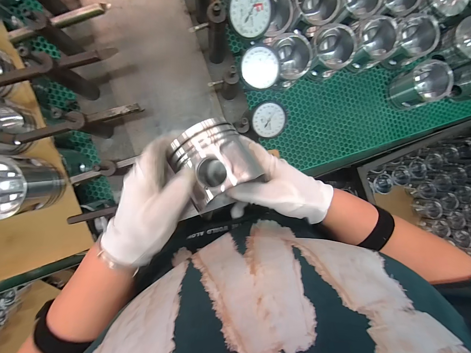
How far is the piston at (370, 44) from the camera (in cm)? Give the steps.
Endpoints: (373, 16), (373, 66)
True size ≈ 10.8 cm
Size in pixels = 66 − 16 = 50 px
Focal length ≈ 210 px
Distance from the camera = focal length × true size ÷ size in pixels = 210 × 10.8 ÷ 50 = 45.4 cm
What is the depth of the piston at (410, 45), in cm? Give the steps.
Endpoints: (421, 13), (396, 69)
True size ≈ 13.5 cm
Size in pixels = √((421 − 396)² + (69 − 13)²) = 61 px
Distance from the camera = focal length × true size ÷ size in pixels = 210 × 13.5 ÷ 61 = 46.5 cm
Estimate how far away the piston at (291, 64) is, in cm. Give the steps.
Endpoints: (289, 32), (289, 88)
True size ≈ 11.2 cm
Size in pixels = 88 − 32 = 56 px
Distance from the camera = focal length × true size ÷ size in pixels = 210 × 11.2 ÷ 56 = 42.0 cm
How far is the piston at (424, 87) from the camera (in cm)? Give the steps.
Endpoints: (389, 103), (451, 69)
True size ≈ 15.7 cm
Size in pixels = √((451 − 389)² + (103 − 69)²) = 71 px
Distance from the camera = focal length × true size ÷ size in pixels = 210 × 15.7 ÷ 71 = 46.4 cm
